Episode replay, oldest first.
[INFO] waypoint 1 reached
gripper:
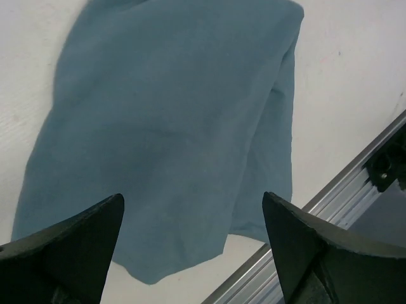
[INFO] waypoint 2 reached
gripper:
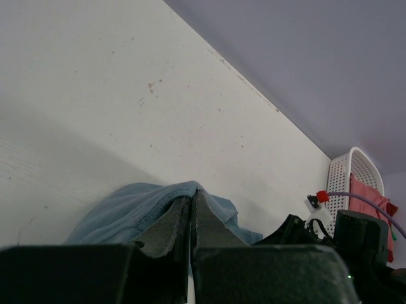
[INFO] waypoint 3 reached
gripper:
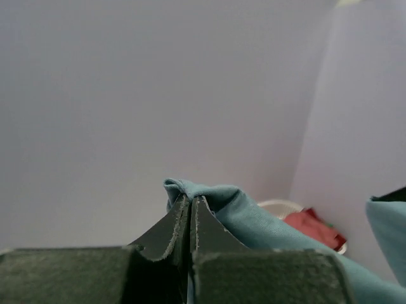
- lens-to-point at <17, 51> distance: 0.533 m
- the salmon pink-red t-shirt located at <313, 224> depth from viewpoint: 0.991 m
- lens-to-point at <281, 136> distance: 1.013 m
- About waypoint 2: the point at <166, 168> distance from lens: 0.485 m
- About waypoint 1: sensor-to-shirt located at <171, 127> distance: 0.273 m
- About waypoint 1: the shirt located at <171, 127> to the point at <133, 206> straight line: 0.094 m
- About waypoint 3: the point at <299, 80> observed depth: 0.939 m
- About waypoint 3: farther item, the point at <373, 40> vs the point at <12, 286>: the point at <373, 40>
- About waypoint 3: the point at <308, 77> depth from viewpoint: 0.953 m
